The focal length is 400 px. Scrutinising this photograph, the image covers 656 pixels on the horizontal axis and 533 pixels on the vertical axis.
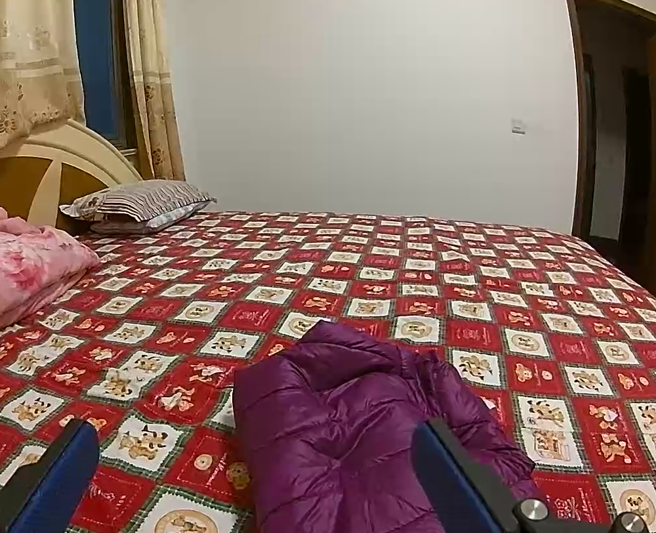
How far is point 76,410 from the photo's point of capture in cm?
40.2

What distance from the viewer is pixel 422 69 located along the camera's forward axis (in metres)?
2.126

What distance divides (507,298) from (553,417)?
0.379 metres

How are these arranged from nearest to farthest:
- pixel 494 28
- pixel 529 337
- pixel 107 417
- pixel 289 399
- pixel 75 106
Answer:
pixel 289 399 → pixel 107 417 → pixel 529 337 → pixel 75 106 → pixel 494 28

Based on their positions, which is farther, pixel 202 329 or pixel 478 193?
pixel 478 193

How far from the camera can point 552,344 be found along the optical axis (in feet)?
1.991

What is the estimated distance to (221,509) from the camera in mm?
295

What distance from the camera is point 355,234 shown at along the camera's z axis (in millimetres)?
1292

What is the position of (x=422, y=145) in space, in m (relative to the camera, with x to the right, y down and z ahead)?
(0.567, -0.708, 2.259)

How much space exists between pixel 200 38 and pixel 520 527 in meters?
2.697

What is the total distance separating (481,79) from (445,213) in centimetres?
85.8

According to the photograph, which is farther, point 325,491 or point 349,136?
point 349,136

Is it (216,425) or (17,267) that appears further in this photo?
(17,267)

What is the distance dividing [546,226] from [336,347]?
7.826 ft

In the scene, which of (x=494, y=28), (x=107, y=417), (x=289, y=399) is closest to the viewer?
(x=289, y=399)

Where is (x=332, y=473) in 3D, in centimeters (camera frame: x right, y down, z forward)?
(0.8, 15.4, 27.5)

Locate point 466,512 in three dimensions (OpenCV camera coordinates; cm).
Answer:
(3.5, 5.4, 7.7)

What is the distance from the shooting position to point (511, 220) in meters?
2.310

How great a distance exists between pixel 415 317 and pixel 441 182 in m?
1.803

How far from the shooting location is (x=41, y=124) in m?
1.102

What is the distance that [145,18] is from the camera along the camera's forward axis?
1.622m

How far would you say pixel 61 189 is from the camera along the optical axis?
126.7 cm

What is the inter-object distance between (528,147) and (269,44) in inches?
65.04
